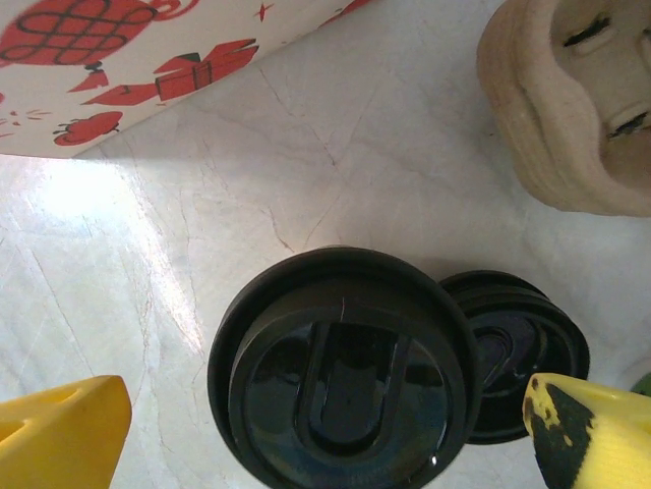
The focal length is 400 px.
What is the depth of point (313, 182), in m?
0.228
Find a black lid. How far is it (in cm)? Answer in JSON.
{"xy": [344, 386], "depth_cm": 11.4}
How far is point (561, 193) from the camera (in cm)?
16.3
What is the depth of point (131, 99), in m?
0.178
